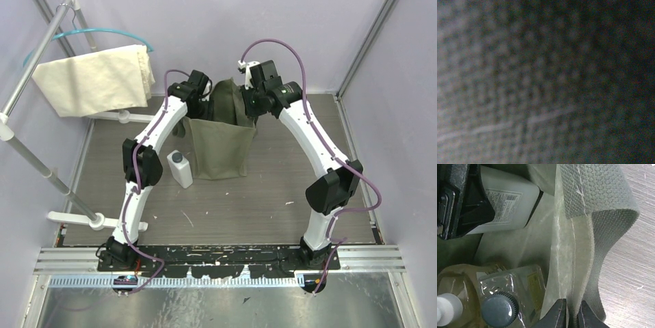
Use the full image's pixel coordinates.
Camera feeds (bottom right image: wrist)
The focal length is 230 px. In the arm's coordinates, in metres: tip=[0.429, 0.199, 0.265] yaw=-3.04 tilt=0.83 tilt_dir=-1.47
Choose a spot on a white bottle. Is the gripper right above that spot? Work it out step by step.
White bottle: pixel (509, 206)
Going straight down, the gripper lands at: (571, 304)
Error right in the picture: about -0.084 m
Error up in the picture: about 0.105 m
Picture right, in the arm's axes = (cos(yaw), sin(yaw)) = (cos(-3.04), sin(-3.04)) = (-0.995, -0.101)
Picture up, in the arm's axes = (-sin(yaw), cos(yaw)) = (0.101, -0.995)
Move = error right * picture right + error up * picture up = -0.084 * (-0.995, -0.101) + 0.105 * (0.101, -0.995) = (0.094, -0.096) m
Goal = tip + move = (0.429, 0.199) + (0.094, -0.096) = (0.523, 0.103) m
Distance to move = sqrt(0.094^2 + (-0.096)^2) = 0.134 m
Lined up (within 0.02 m)? 0.134 >= 0.02, so no
